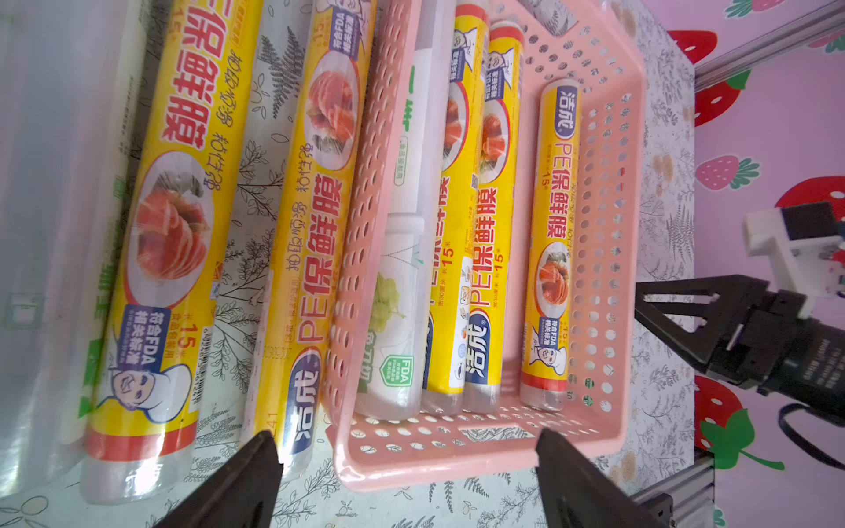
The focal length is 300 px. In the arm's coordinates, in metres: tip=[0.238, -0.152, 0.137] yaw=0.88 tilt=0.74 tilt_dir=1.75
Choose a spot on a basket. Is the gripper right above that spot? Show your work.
Basket: at (424, 449)
Where the gripper would land: (361, 397)
Offset right in the image ≈ 0.041 m
Offset up in the image ≈ -0.035 m
Image right, in the arm's axes = (cos(yaw), sin(yaw)) = (cos(0.88), sin(0.88)) = (0.637, 0.771)
Image up, in the arm's axes = (-sin(yaw), cos(yaw)) = (-0.771, 0.637)
Move = offset right * image right + offset up * image up = 0.041 * (0.637, 0.771) + (-0.035) * (-0.771, 0.637) = (0.053, 0.009) m
Goal = tip + move = (0.238, -0.152) + (0.053, 0.009) = (0.291, -0.143) m
Length of the move = sqrt(0.053^2 + 0.009^2) = 0.054 m
Lined up (within 0.02 m)? 0.054 >= 0.02, so no
